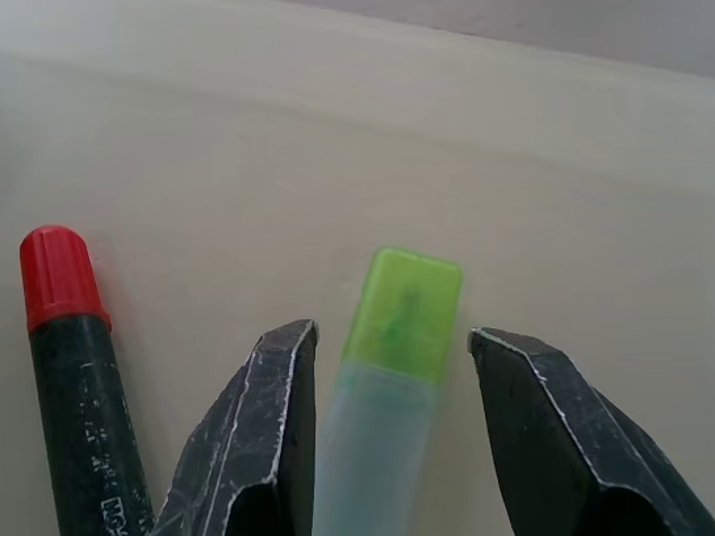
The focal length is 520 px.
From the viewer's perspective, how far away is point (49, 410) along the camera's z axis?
12.0 cm

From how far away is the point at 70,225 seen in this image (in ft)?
0.504

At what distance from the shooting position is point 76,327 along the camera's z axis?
0.131 meters

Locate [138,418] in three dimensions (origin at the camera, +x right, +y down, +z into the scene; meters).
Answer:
(-0.056, 0.038, 0.130)

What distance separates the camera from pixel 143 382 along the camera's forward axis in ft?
0.440

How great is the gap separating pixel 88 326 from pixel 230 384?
8.0cm

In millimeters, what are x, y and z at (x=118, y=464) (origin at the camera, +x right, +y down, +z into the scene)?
(-55, 45, 116)

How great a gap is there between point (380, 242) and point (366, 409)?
48 mm

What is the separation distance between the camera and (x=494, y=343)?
0.287 feet

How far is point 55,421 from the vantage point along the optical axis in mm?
119

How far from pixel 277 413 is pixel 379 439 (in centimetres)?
6.1

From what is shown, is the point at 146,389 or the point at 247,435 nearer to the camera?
the point at 247,435

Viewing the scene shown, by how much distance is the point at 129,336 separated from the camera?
140mm

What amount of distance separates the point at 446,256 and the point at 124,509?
10.1cm

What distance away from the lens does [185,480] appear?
6.0 centimetres

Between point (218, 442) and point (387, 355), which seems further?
point (387, 355)

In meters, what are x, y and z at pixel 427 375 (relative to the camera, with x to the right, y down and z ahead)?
(0.017, 0.026, 0.127)

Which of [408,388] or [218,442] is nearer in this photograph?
[218,442]

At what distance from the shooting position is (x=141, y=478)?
4.66 inches

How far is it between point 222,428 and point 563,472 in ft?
0.142
